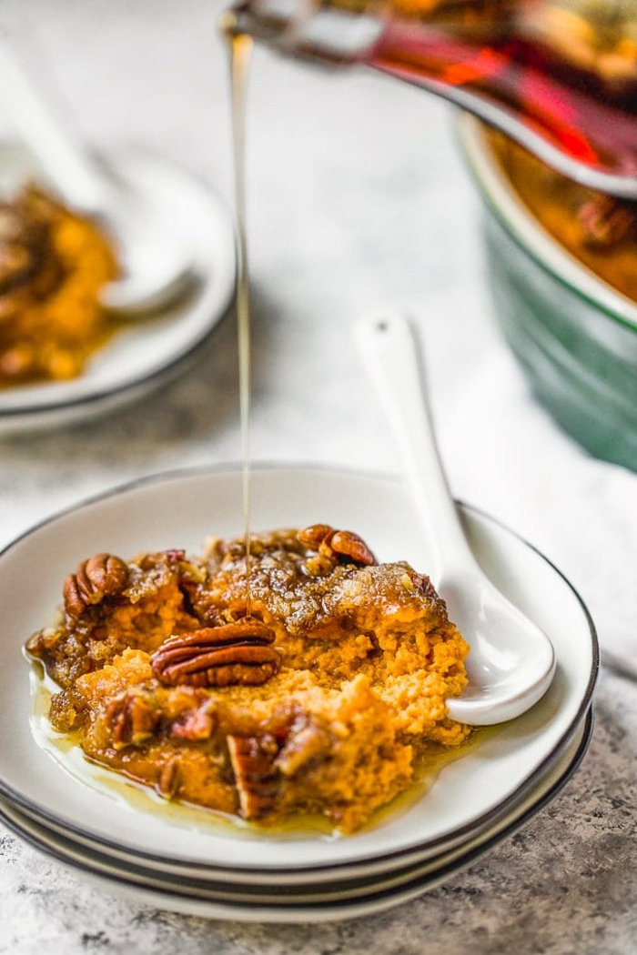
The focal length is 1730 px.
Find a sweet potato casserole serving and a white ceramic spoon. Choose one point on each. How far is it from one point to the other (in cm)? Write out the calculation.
Sweet potato casserole serving: pixel (257, 673), depth ≈ 42.1 cm
White ceramic spoon: pixel (454, 567), depth ≈ 45.8 cm
Gap in the image plane ≈ 5.6 cm
Depth gap = 45.8 − 42.1 = 3.7 cm
Straight-line distance = √(gap in the image plane² + depth gap²) = √(5.6² + 3.7²) = 6.7 cm
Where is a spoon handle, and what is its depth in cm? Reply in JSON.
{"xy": [414, 432], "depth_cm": 49.3}
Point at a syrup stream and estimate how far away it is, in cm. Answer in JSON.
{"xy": [244, 272], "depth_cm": 49.4}
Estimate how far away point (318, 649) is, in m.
0.436
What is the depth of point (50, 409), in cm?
54.7
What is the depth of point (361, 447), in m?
0.575
